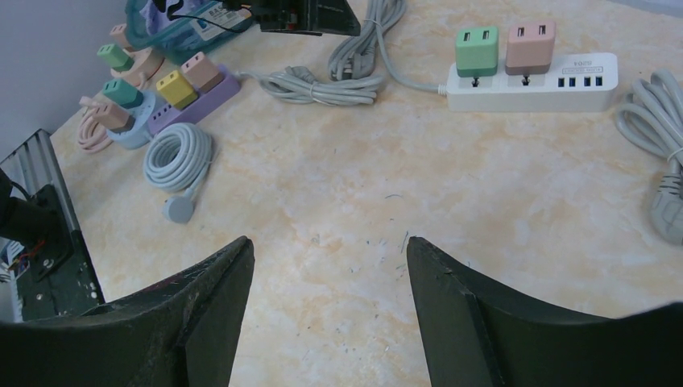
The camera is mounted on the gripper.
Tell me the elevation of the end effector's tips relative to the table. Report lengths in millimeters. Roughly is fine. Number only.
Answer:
212
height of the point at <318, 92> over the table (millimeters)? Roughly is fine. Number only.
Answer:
30
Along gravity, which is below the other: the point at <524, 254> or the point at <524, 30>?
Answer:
point at <524, 254>
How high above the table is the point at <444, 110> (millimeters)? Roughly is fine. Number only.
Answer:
0
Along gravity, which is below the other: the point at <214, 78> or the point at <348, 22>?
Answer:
point at <214, 78>
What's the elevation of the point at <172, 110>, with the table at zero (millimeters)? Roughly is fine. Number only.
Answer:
29
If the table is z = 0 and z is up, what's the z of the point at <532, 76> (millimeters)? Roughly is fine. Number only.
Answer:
31
